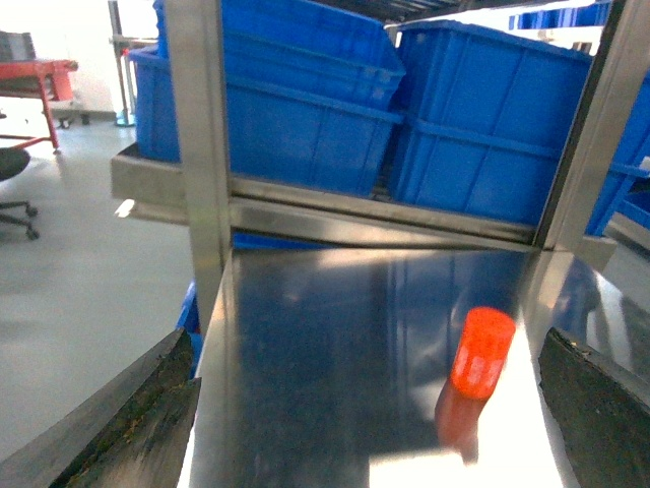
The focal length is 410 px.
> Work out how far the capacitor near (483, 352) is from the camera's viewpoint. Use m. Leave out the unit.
0.394
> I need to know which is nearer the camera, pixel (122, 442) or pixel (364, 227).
pixel (122, 442)
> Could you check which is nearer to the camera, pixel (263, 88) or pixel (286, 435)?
pixel (286, 435)
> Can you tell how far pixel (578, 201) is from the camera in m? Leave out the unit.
0.703
